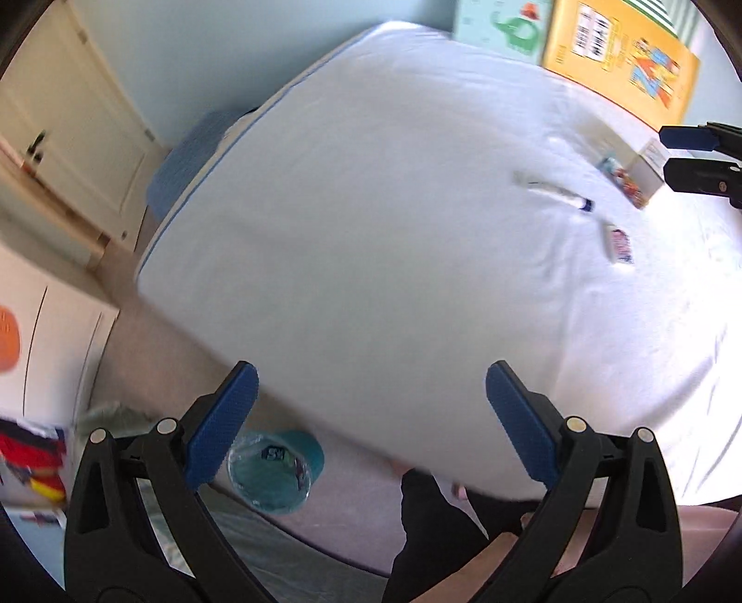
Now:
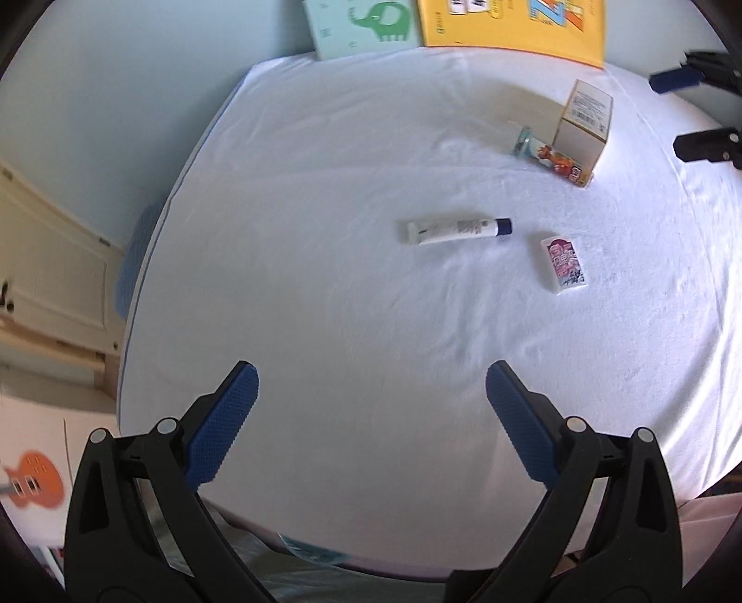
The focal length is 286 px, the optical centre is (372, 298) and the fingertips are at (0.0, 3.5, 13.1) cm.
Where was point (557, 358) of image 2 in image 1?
[609, 309]
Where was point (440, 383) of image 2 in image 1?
[528, 291]
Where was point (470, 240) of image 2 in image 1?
[564, 203]
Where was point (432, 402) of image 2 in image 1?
[521, 303]
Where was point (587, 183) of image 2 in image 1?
[643, 207]
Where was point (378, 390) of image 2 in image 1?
[479, 280]
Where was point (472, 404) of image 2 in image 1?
[550, 316]
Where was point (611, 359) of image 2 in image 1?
[642, 330]
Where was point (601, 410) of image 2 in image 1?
[632, 367]
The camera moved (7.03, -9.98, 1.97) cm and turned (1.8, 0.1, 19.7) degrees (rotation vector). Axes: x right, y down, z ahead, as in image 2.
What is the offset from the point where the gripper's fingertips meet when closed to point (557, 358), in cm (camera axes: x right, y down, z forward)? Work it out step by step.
In image 1: (609, 309)
Lens distortion: too large to triangulate
Estimated depth ~ 17.3 cm
Right of the camera ~ 13.5 cm
Down from the camera ~ 4.4 cm
Offset = (right, down, depth) - fingertips = (13.5, 4.4, 17.3) - (0.0, 3.5, 13.1) = (13.5, 0.9, 4.2) cm
Is that point where the fingertips would close? no
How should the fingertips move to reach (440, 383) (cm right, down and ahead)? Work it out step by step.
In image 1: (528, 291)
Lens distortion: too large to triangulate
Estimated depth ~ 18.0 cm
Right of the camera ~ 4.5 cm
Down from the camera ~ 5.7 cm
Offset = (right, down, depth) - fingertips = (4.5, 5.7, 18.0) - (0.0, 3.5, 13.1) = (4.5, 2.2, 4.9) cm
Is that point where the fingertips would close? no
